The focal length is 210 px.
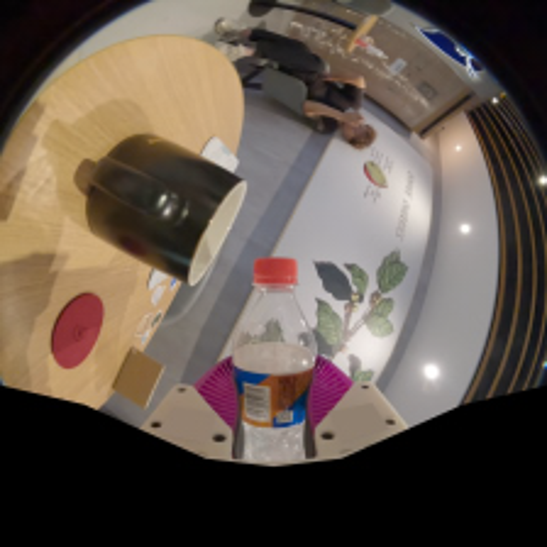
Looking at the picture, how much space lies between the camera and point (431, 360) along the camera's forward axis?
1.254 m

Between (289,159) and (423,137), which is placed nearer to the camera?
(289,159)

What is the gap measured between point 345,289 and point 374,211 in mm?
648

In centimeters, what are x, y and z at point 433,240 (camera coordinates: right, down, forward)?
(154.9, -31.2, 162.2)

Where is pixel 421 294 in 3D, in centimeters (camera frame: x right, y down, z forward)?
(129.7, 18.9, 154.4)

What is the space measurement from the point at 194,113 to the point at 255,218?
1125 millimetres

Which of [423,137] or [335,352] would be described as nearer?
[335,352]

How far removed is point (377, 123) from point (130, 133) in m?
2.309

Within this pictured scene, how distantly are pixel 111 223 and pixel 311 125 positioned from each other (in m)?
1.755

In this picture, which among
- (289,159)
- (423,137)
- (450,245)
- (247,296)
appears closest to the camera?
(247,296)

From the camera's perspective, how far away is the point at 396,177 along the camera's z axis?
1.530 metres

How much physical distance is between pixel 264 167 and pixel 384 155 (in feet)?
3.728

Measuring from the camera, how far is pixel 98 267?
156mm

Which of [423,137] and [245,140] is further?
[423,137]

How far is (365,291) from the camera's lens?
4.551 feet

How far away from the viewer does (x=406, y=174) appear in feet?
5.150

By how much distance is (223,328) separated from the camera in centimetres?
120.9

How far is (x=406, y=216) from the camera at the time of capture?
152.4 cm

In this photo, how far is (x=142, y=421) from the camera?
3.485ft

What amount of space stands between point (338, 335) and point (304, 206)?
87.5 centimetres

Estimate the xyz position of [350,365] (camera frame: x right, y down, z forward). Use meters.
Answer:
(0.545, 0.655, 1.349)

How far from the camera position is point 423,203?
5.254ft

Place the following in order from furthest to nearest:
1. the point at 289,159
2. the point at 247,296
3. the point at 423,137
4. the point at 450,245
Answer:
the point at 423,137
the point at 450,245
the point at 289,159
the point at 247,296
